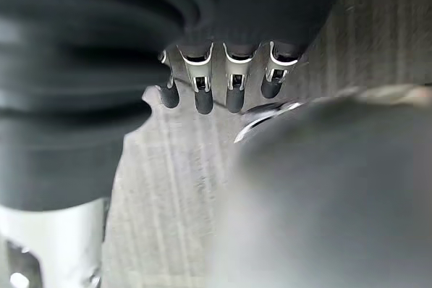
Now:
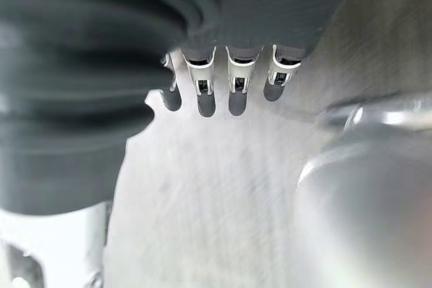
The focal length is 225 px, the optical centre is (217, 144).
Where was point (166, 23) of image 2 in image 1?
on the gripper
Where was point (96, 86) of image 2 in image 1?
on the gripper
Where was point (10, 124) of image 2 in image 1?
on the gripper
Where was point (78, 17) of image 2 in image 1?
on the gripper
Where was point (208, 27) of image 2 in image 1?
on the gripper
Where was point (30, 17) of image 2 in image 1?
on the gripper
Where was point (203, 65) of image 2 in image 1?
on the gripper
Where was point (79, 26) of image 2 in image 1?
on the gripper
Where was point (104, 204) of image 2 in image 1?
on the gripper
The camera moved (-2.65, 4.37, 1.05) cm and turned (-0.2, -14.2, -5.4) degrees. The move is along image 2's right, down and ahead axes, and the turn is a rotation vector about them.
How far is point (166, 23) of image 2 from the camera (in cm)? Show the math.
Match in image 1: it moves with the camera, so can't triangulate
Estimated depth ≈ 5.1 cm
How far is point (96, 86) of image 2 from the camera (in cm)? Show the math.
Match in image 1: it moves with the camera, so can't triangulate
Estimated depth ≈ 4.6 cm
